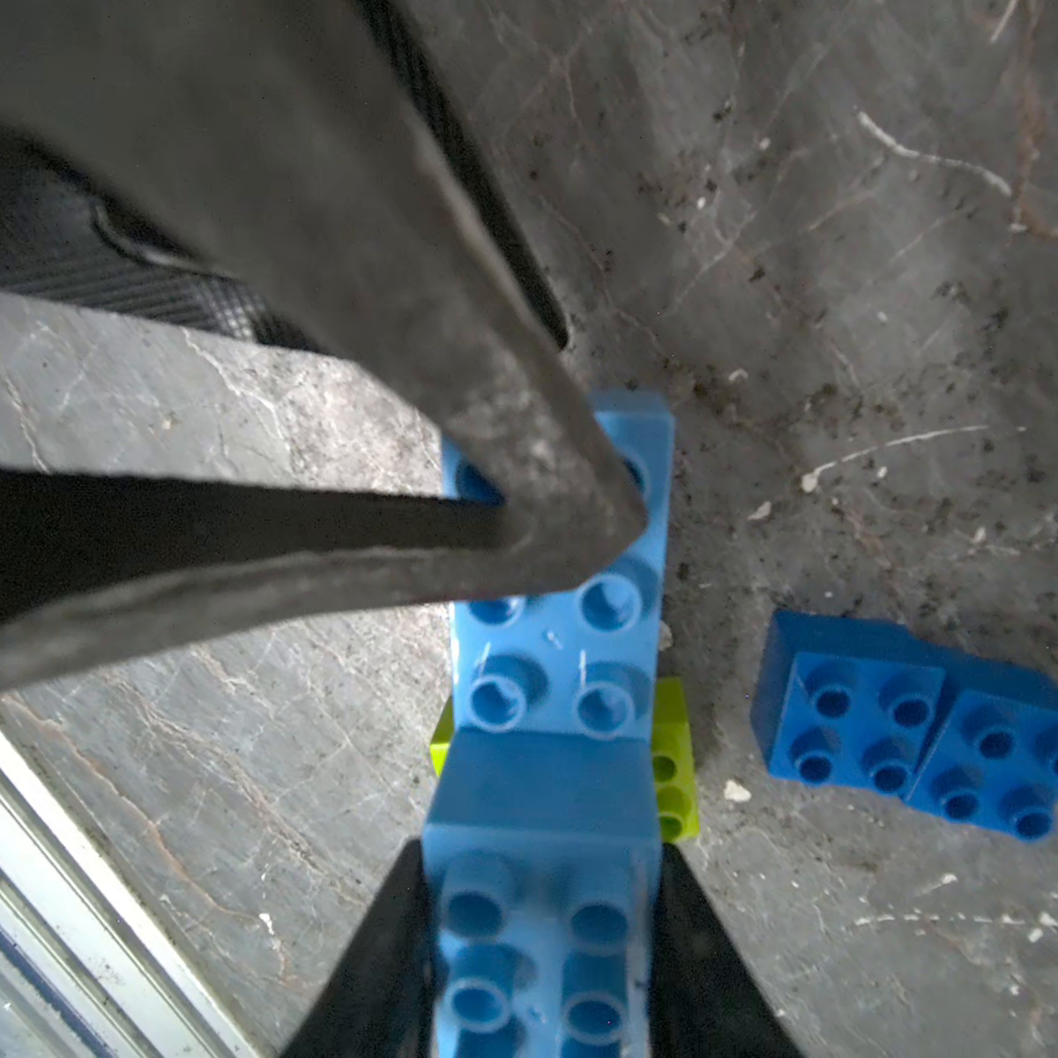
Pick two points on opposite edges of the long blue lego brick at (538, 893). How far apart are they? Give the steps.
Physical span ≈ 2.9 cm
Edge pixels: (434, 893), (655, 893)
Span in the image = 655 − 434 = 221 px
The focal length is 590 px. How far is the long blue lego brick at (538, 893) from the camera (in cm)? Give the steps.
Distance = focal length × physical span / span in the image = 590 × 2.9 / 221 = 7.7 cm
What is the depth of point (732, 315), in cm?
12.1
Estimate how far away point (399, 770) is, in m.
0.170
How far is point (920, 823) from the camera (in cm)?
15.8
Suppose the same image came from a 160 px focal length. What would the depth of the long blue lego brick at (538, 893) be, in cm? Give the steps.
Distance = focal length × physical span / span in the image = 160 × 2.9 / 221 = 2.1 cm
